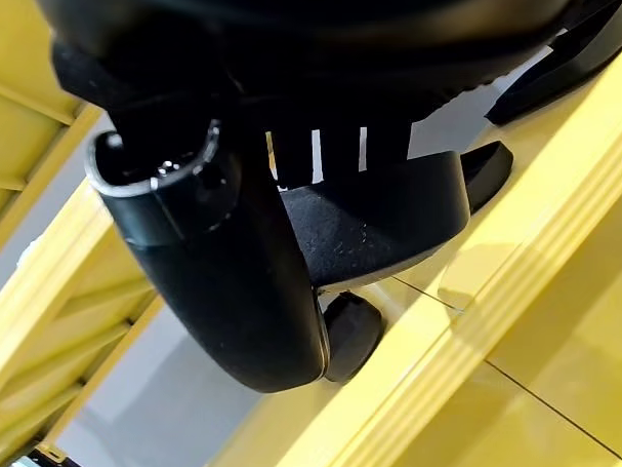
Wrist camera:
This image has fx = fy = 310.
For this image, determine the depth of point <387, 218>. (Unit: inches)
3.3
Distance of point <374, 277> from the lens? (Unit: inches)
3.4
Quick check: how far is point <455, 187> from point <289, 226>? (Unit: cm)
5.5
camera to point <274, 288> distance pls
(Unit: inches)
2.6
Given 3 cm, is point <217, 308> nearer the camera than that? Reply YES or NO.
NO.
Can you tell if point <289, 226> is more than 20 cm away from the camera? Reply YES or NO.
NO.
